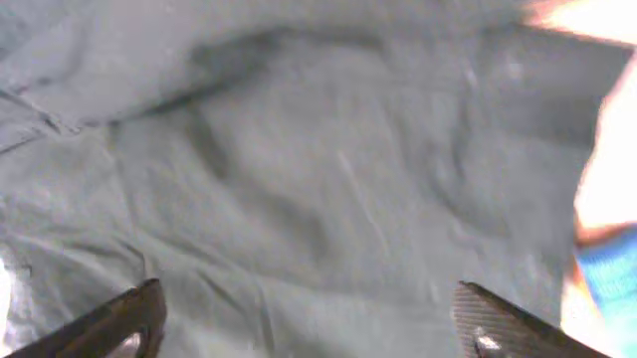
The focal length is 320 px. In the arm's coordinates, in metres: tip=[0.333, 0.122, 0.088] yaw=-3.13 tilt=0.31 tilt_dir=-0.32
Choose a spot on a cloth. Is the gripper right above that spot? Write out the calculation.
Cloth: pixel (318, 179)
Where the gripper would land: (367, 185)
Error right in the image ≈ -0.028 m
Error up in the image ≈ 0.000 m
Image right, in the arm's axes = (cos(yaw), sin(yaw)) = (cos(-3.13), sin(-3.13)) = (-1.000, -0.012)
Image up, in the arm's axes = (-sin(yaw), cos(yaw)) = (0.012, -1.000)
Move = error right * image right + error up * image up = -0.028 * (-1.000, -0.012) + 0.000 * (0.012, -1.000) = (0.028, 0.000) m
Target = tip + move = (0.333, 0.122) + (0.028, 0.000) = (0.361, 0.122) m
Length of the move = sqrt(0.028^2 + 0.000^2) = 0.028 m
Lined up (within 0.02 m)? 0.028 >= 0.02, so no
